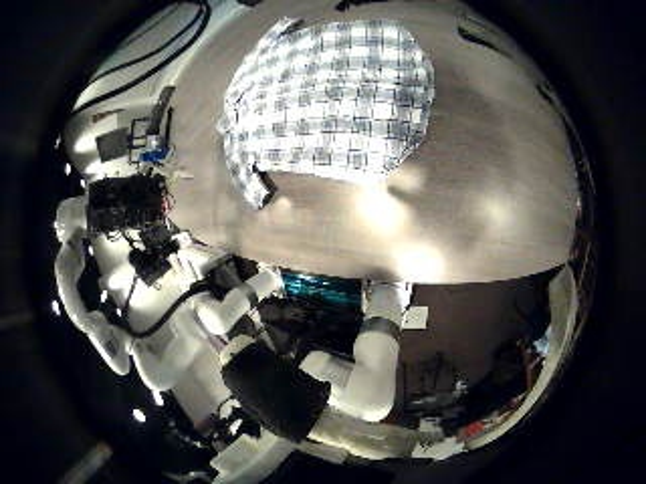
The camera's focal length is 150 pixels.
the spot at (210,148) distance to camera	43.8 centimeters
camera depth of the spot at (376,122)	20.5 centimeters
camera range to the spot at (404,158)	21.4 centimeters
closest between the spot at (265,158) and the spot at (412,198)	the spot at (412,198)
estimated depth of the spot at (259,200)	35.3 centimeters
